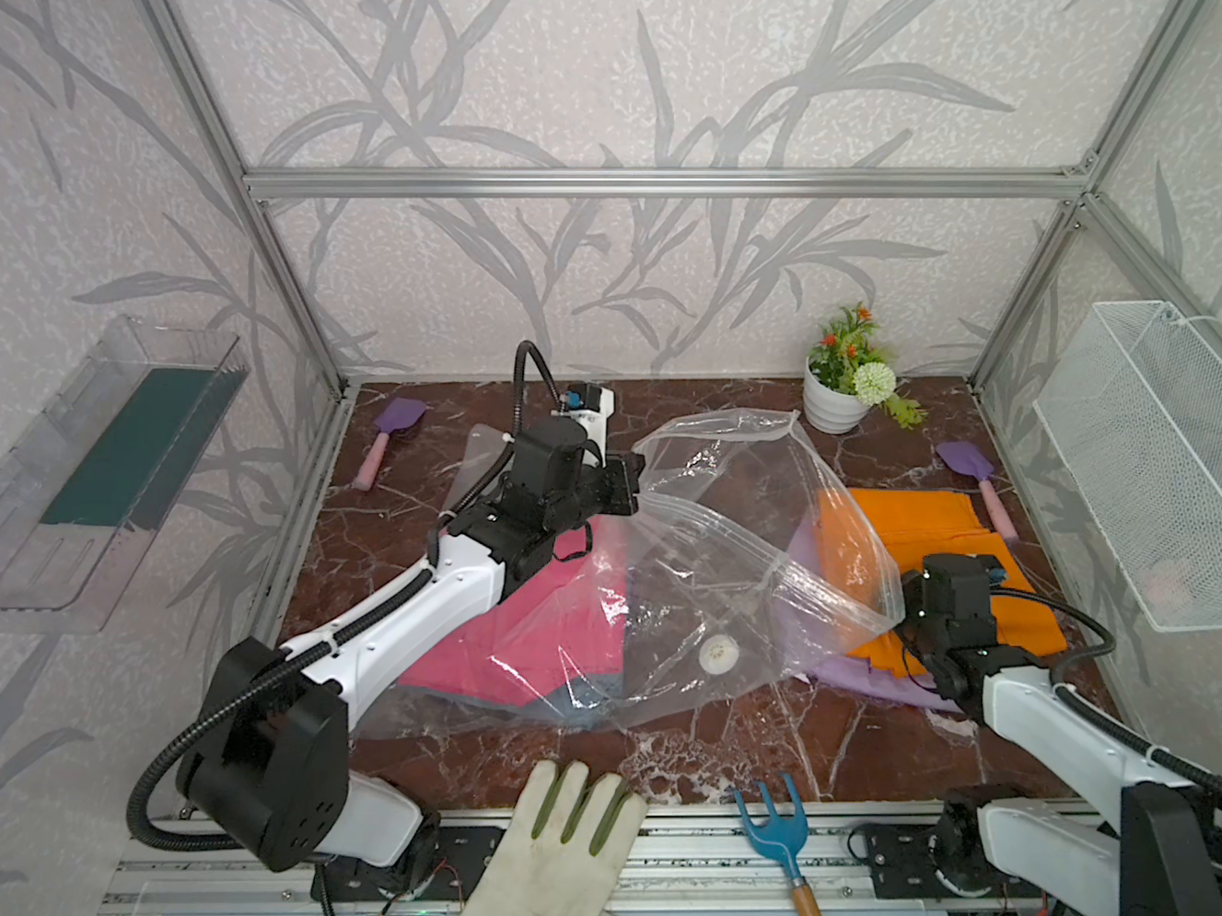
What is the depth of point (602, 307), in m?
1.159
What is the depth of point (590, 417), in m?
0.739
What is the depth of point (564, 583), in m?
0.891
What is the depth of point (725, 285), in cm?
113.3
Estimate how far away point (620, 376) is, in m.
1.260
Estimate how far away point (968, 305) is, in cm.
115.8
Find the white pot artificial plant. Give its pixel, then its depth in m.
(846, 375), 1.039 m
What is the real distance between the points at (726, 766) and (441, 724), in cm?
35.6
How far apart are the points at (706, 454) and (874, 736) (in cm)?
41.6
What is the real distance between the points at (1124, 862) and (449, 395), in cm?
107.0
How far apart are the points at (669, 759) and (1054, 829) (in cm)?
40.7
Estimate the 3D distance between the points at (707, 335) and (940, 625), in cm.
66.1
